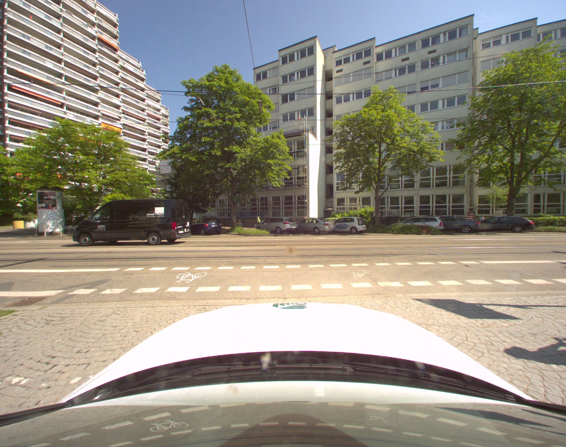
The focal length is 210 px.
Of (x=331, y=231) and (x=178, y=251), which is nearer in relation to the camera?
(x=178, y=251)

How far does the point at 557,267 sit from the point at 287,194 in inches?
915

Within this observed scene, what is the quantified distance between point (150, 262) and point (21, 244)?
13771 mm

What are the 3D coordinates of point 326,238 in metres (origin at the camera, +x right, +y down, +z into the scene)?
(2.84, 1.12, 15.32)

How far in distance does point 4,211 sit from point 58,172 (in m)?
22.0

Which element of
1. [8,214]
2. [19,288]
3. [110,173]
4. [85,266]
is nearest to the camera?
[19,288]

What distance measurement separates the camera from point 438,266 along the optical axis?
6481 millimetres

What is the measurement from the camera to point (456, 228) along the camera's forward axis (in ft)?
61.8

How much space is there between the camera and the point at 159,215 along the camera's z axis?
11548mm

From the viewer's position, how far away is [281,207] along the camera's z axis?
28.0 meters

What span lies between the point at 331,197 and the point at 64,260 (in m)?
32.7

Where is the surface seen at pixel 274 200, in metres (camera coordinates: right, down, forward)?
(-1.75, -2.98, 29.41)

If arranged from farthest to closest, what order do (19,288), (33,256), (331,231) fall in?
1. (331,231)
2. (33,256)
3. (19,288)

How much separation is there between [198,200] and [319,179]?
54.3ft

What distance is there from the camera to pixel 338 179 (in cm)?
3316

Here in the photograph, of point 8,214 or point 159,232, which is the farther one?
point 8,214

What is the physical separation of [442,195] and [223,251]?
34.2 m

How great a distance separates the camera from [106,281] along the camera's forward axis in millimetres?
5558

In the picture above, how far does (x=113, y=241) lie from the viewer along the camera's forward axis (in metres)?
11.6

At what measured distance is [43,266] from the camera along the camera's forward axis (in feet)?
23.3

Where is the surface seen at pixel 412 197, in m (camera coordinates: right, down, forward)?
(18.30, -3.56, 30.88)

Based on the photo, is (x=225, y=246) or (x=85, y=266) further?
(x=225, y=246)

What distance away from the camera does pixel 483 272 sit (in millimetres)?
5766
